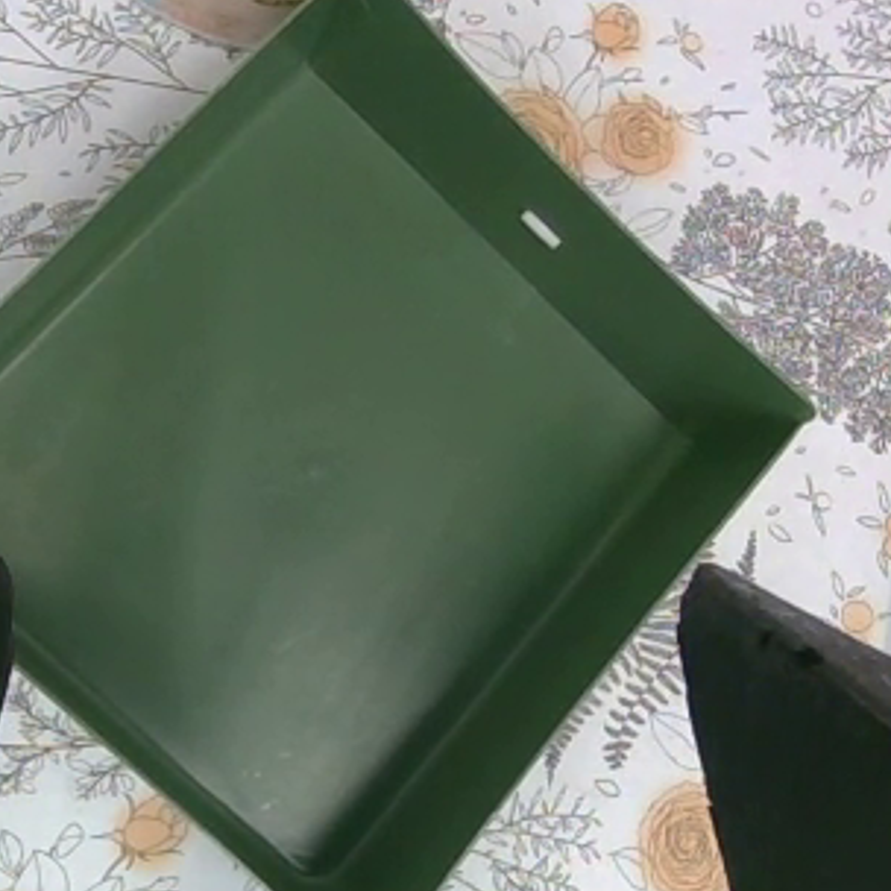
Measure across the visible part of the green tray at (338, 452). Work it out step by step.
Physical size: about 20.6 cm
Opposite edges: (88, 725), (604, 213)
Size in the image = sqrt((604 - 88)^2 + (725 - 213)^2) = 727 px
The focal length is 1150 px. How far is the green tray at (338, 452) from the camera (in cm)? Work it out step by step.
Depth = focal length * physical size / size in the image = 1150 * 20.6 / 727 = 32.6 cm
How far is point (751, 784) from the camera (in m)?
0.121
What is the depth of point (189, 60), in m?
0.359
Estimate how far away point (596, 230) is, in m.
0.325
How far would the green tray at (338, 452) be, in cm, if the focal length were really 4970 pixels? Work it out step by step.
Depth = focal length * physical size / size in the image = 4970 * 20.6 / 727 = 140.8 cm
